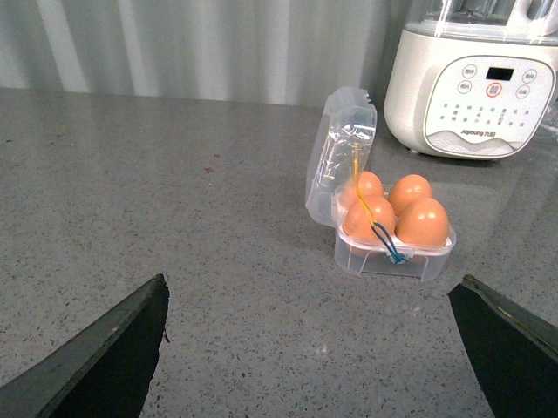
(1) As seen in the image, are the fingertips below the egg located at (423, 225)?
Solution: yes
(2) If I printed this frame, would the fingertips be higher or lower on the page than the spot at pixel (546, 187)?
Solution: lower
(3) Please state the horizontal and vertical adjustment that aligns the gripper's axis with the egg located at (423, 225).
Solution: right by 10.6 cm and down by 7.6 cm
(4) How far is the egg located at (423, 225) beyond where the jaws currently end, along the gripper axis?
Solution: approx. 15.6 cm
